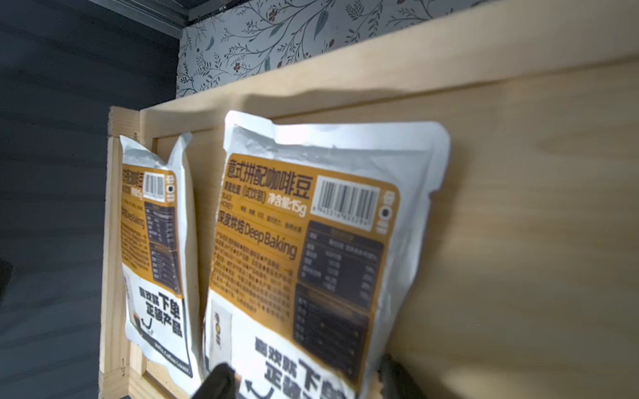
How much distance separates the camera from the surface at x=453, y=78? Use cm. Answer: 9.2 cm
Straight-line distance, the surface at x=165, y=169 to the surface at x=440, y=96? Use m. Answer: 0.123 m
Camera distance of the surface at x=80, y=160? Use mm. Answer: 538 mm
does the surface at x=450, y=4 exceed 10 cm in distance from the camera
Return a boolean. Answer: true
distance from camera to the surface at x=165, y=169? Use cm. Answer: 14.9 cm
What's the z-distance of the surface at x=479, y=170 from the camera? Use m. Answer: 0.088 m
